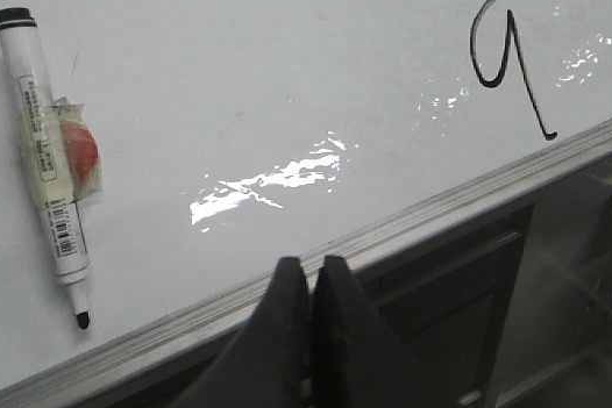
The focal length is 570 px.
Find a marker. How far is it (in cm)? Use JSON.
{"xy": [42, 140], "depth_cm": 23.2}
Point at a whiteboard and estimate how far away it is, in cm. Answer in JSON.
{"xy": [258, 38], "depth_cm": 29.1}
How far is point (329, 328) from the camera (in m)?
0.085
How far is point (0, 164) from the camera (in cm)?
25.1
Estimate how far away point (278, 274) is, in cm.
10.1
